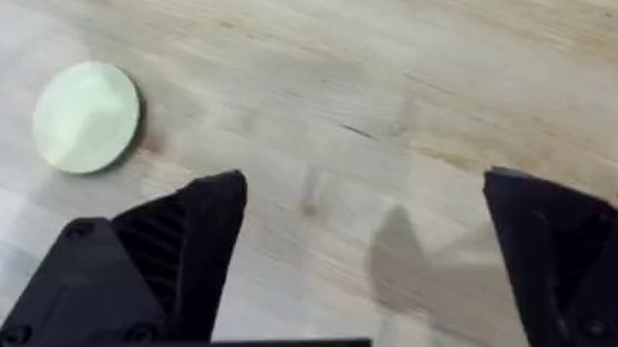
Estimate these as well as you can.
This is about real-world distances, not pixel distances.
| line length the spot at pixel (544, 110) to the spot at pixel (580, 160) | 5.3 centimetres |
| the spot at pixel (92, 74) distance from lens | 55.4 centimetres |
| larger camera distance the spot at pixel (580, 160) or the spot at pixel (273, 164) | the spot at pixel (273, 164) |
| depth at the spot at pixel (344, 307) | 46.1 centimetres |
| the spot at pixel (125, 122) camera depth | 53.4 centimetres |
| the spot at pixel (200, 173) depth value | 51.3 centimetres |
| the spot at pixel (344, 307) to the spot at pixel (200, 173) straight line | 18.5 centimetres |
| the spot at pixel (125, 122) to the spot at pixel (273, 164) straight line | 15.8 centimetres |
